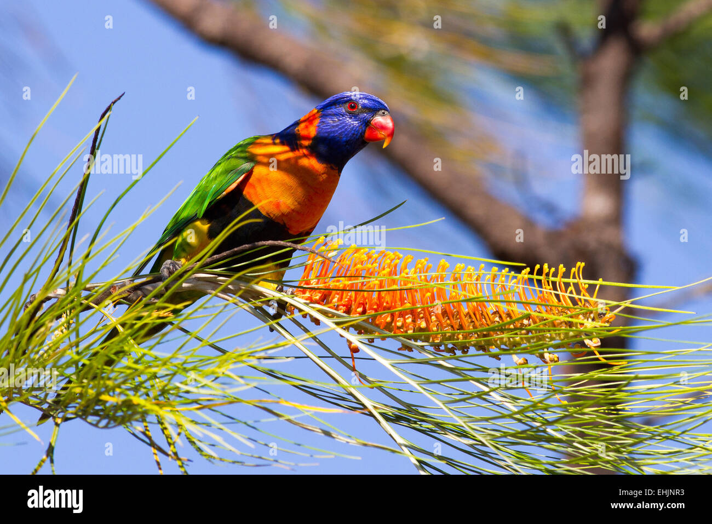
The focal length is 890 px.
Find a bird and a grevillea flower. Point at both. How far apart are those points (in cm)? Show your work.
Bird: at (263, 196), depth ≈ 56.7 cm
Grevillea flower: at (455, 303), depth ≈ 41.2 cm
Difference in the image plane ≈ 12.1 cm
Depth difference = 56.7 - 41.2 = 15.5 cm
Distance = √(difference in the image plane² + depth difference²) = √(12.1² + 15.5²) = 19.7 cm
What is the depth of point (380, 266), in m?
0.43
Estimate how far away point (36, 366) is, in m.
0.40
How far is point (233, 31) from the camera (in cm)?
84.5
